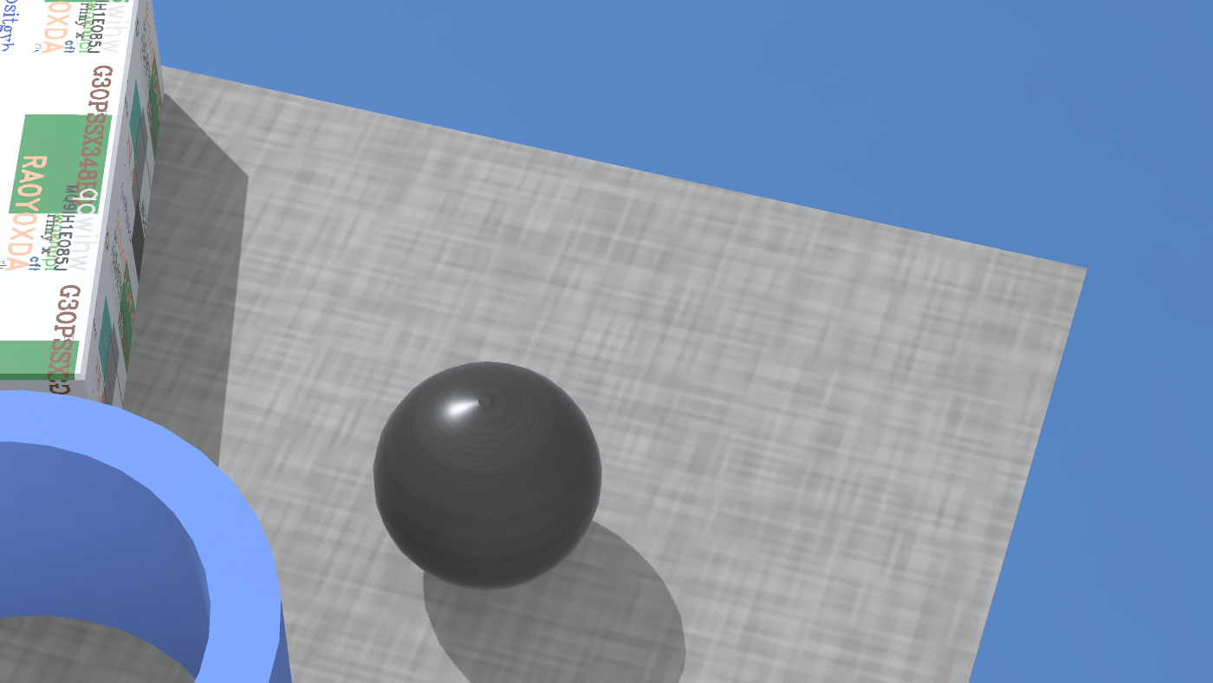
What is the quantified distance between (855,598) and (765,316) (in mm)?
68

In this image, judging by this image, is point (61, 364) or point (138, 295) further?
point (138, 295)

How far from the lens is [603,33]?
5.358 ft

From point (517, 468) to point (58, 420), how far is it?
0.08m

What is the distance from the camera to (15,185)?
0.59m

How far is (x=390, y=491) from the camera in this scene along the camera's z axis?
56.1 centimetres

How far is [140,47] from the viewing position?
63.1 cm

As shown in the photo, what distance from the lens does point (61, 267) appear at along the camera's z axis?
0.58 metres

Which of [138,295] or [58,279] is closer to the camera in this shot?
[58,279]

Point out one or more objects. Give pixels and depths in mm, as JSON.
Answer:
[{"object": "ball", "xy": [487, 476], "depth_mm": 553}]

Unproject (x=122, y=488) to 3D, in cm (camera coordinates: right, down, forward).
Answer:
(-8.0, 2.4, 54.1)

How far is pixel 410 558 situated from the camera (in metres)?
0.57

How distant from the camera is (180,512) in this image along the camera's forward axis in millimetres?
532

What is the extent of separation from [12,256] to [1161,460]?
93.8cm

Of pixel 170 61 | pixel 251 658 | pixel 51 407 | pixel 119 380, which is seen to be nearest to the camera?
pixel 251 658

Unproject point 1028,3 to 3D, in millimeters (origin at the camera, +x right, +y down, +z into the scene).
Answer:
(211, -169, 1646)

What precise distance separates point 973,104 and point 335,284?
100.2 centimetres

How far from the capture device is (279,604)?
51.9cm
